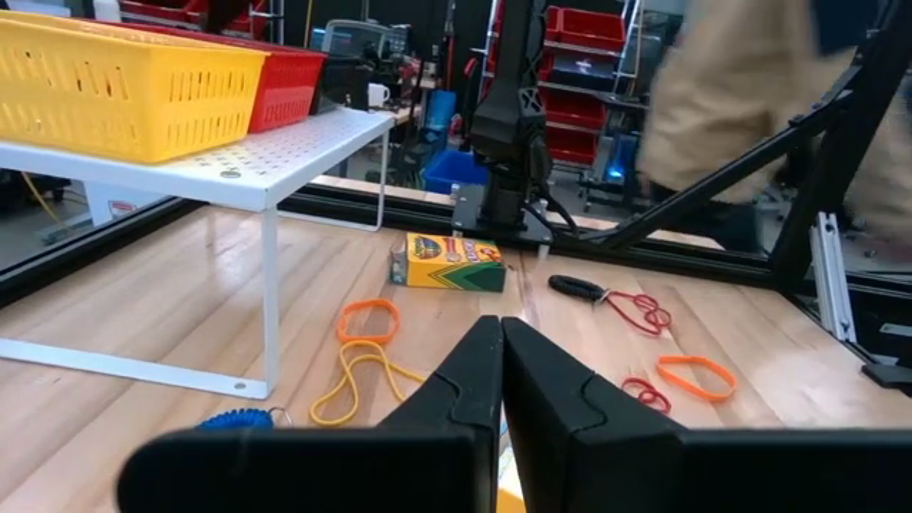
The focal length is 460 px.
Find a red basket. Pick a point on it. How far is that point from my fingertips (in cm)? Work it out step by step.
Where the fingertips would meet: at (502, 341), depth: about 11.0 cm
Red basket: at (590, 29), depth: about 360.8 cm
Ahead = object depth - fingertip depth = 360.8 - 11.0 = 349.8 cm
Right of the fingertips: about 102.0 cm
Down from the fingertips: about -183.8 cm
Total distance = sqrt(ahead^2 + right^2 + down^2) = sqrt(349.8^2 + 102.0^2 + (-183.8)^2) = 408.1 cm
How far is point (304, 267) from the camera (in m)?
0.450
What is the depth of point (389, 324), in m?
0.380
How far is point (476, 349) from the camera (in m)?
0.086
